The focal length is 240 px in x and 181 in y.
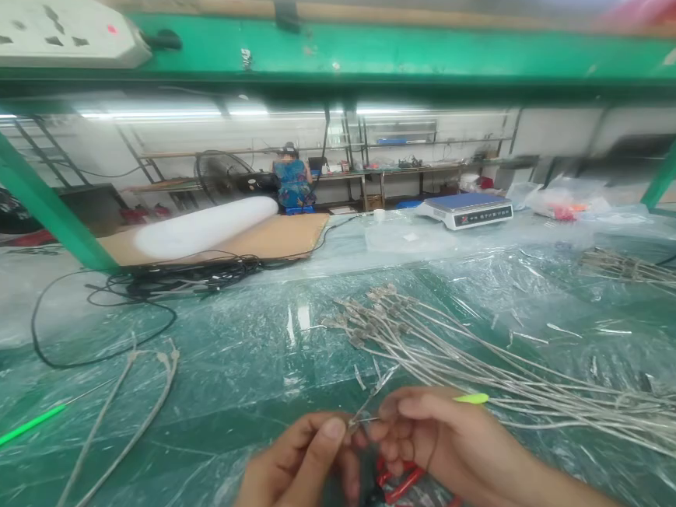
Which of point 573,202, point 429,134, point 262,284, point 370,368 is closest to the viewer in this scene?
point 370,368

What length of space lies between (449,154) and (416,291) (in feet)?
11.77

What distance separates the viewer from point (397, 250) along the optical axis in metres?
0.72

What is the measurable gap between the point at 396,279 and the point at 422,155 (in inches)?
131.43

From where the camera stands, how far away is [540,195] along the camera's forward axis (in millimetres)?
878

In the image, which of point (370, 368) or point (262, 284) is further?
point (262, 284)

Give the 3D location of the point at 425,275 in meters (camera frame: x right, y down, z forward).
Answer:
(0.217, 0.071, 0.578)

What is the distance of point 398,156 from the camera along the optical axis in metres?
3.12

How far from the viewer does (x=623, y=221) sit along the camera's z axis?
0.66 metres

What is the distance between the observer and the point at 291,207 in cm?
249.1

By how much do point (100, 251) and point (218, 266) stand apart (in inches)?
11.99

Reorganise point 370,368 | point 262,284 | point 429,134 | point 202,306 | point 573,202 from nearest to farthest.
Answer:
point 370,368
point 202,306
point 262,284
point 573,202
point 429,134

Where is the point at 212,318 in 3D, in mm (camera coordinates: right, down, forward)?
(-240, 167, 530)

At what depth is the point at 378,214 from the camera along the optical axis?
39.31 inches

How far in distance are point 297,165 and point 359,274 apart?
2.21 m

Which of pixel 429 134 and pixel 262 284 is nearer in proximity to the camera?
pixel 262 284

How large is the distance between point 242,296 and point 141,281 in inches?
11.29

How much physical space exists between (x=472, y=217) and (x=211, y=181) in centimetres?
131.3

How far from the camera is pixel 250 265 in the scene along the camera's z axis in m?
0.70

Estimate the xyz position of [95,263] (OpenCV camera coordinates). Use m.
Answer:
(-0.605, 0.030, 0.721)

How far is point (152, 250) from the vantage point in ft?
2.48

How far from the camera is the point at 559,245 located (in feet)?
2.06
